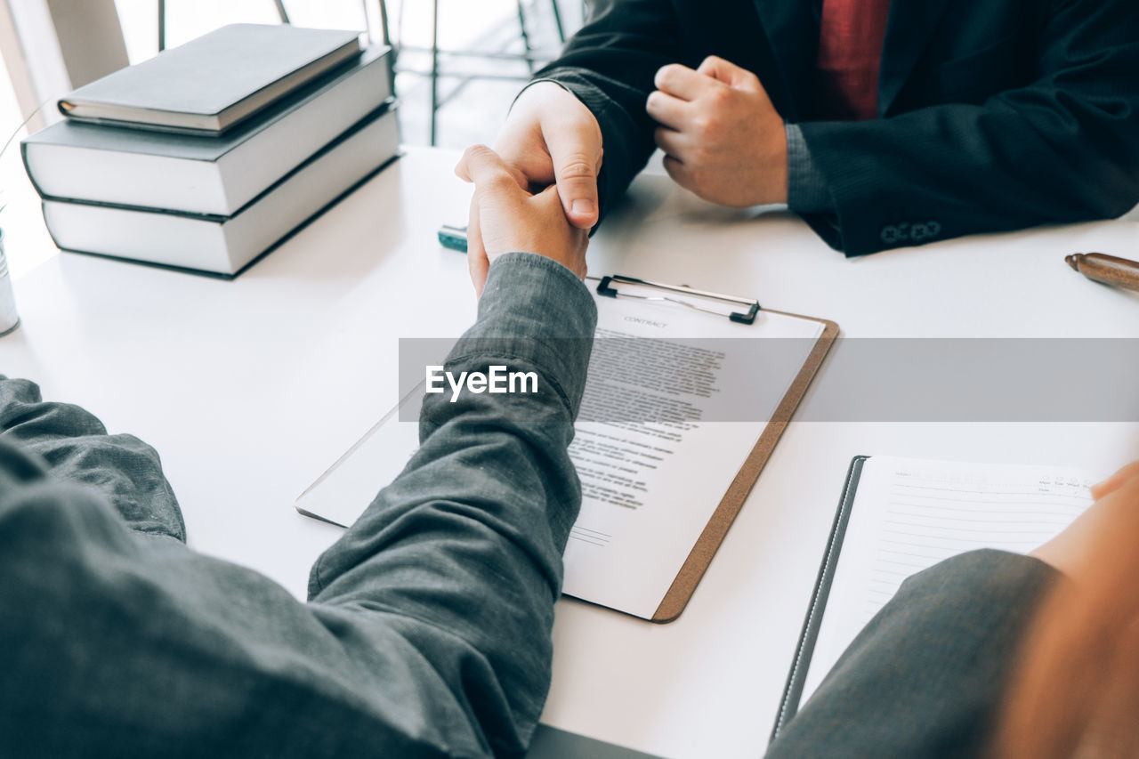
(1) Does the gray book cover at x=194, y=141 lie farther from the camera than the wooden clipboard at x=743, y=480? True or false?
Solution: True
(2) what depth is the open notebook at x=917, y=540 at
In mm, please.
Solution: 663 millimeters, roughly.
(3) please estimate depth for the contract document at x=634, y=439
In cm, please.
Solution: The contract document at x=634, y=439 sits about 76 centimeters away.
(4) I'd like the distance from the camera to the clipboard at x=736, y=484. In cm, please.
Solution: The clipboard at x=736, y=484 sits about 73 centimeters away.
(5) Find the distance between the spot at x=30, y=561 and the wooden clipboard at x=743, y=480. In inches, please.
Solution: Looks like 17 inches.
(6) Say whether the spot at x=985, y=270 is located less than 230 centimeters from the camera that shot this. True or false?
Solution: True
